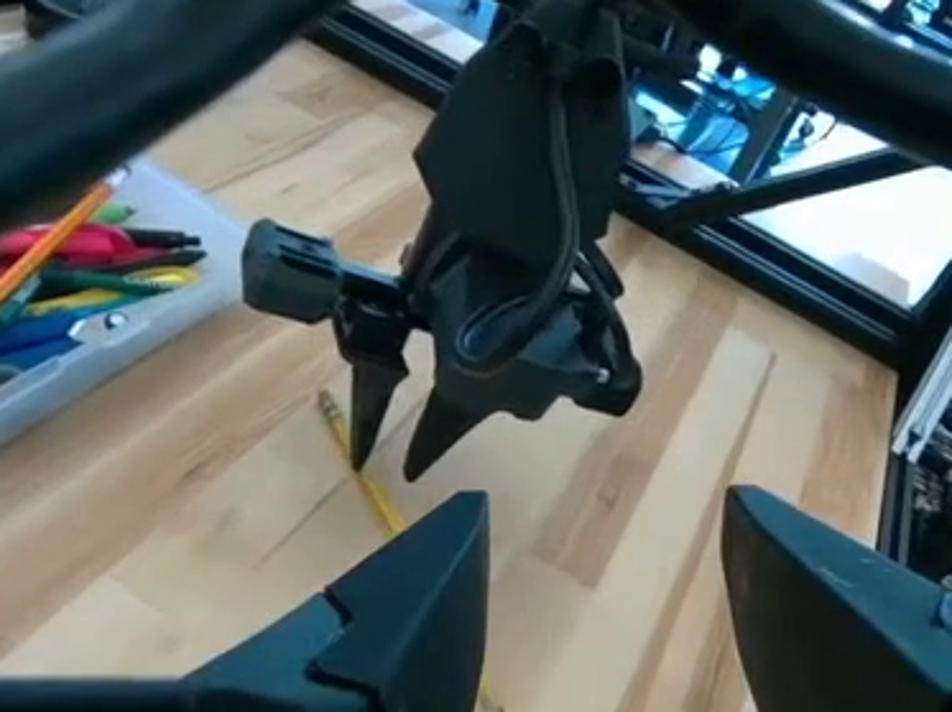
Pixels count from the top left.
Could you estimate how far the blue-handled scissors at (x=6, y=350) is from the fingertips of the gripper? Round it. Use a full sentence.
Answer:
The straight-line distance between the gripper tips and the blue-handled scissors at (x=6, y=350) is 36 centimetres.
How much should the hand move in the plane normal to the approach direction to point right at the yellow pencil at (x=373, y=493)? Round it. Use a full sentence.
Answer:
The in-plane displacement from the gripper axis to the yellow pencil at (x=373, y=493) amounts to 9 centimetres to the left and 13 centimetres down.
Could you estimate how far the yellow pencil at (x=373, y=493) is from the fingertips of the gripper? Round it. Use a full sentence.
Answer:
The straight-line distance between the gripper tips and the yellow pencil at (x=373, y=493) is 31 centimetres.
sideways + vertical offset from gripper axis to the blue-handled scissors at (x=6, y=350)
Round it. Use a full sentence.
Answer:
To line the gripper up with the blue-handled scissors at (x=6, y=350) in its own frame, it should move 25 centimetres to the left and 6 centimetres down.
